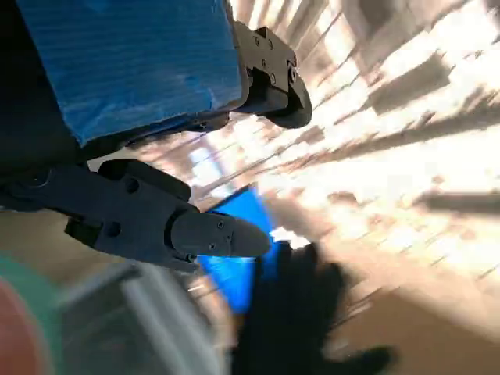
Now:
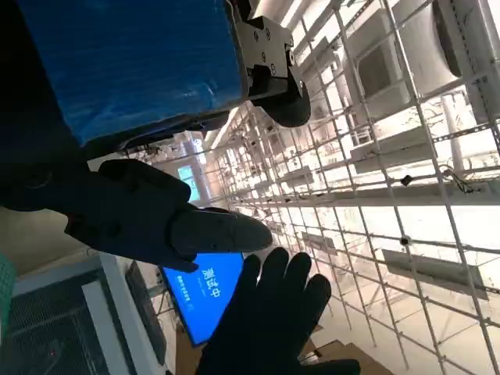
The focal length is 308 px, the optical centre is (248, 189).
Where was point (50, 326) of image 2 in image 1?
[103, 327]
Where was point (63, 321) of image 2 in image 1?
[114, 320]
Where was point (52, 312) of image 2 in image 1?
[102, 314]
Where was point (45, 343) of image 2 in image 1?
[103, 342]
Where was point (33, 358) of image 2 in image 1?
[96, 358]
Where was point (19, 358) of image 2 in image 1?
[84, 359]
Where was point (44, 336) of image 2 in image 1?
[100, 336]
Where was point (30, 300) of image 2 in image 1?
[80, 306]
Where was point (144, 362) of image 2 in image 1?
[198, 346]
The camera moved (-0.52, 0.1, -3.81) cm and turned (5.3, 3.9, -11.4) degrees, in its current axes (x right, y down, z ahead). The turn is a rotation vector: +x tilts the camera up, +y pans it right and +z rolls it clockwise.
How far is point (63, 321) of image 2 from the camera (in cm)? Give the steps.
Same point in image 1: (114, 320)
Lens distortion: small
Without the rotation = (114, 320) rotated by (-5.3, -3.9, 11.4) degrees = (54, 326)
Parallax in x = 54 − 63 = -9 px, too small to triangulate
Estimated depth ≈ 103.8 cm
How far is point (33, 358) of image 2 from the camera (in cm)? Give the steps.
Same point in image 1: (96, 358)
Lens distortion: small
Without the rotation = (96, 358) rotated by (-5.3, -3.9, 11.4) degrees = (23, 365)
Parallax in x = 23 − 33 = -10 px
Pixels from centre = 23 − 248 = -225 px
Depth = (focal length × move right − pixels from centre × move ahead) ÷ parallax = (308 × (-0.52) − (-225) × (-3.81)) ÷ (-10) = (-160.16 − 857.25) ÷ (-10) = -1017.41 ÷ (-10) = 101.7 cm
